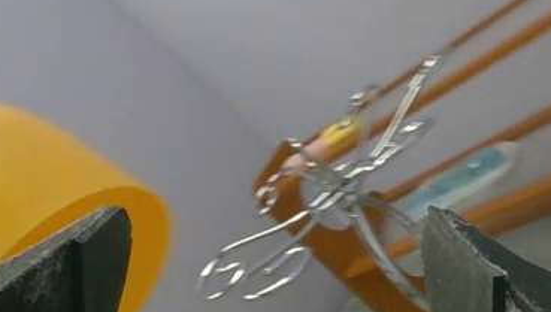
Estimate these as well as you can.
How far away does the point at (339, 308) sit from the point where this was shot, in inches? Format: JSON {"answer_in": 42.8}
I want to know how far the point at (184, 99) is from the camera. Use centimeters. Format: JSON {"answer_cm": 107.3}
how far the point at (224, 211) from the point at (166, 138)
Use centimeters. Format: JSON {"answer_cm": 14.9}
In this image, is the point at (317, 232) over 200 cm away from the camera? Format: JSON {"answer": false}
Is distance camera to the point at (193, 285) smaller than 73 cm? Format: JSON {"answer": false}
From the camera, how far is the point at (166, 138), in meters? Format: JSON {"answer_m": 1.034}
